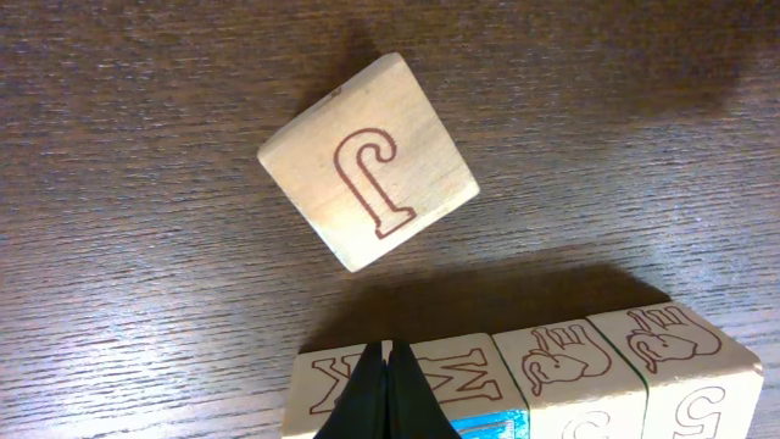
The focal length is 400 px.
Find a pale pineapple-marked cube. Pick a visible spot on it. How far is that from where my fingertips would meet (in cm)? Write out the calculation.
Where the fingertips would meet: pixel (387, 360), depth ~ 9.5 cm
Pale pineapple-marked cube: pixel (580, 385), depth ~ 10.0 cm
Ahead = object depth - fingertip depth = 10.0 - 9.5 = 0.5 cm
Right of the fingertips ~ 4.9 cm
Down from the fingertips ~ 0.9 cm
Distance = sqrt(ahead**2 + right**2 + down**2) = sqrt(0.5**2 + 4.9**2 + 0.9**2) = 5.0 cm
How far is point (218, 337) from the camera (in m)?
0.117
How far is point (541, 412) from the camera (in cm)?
9.7
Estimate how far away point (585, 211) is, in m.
0.113
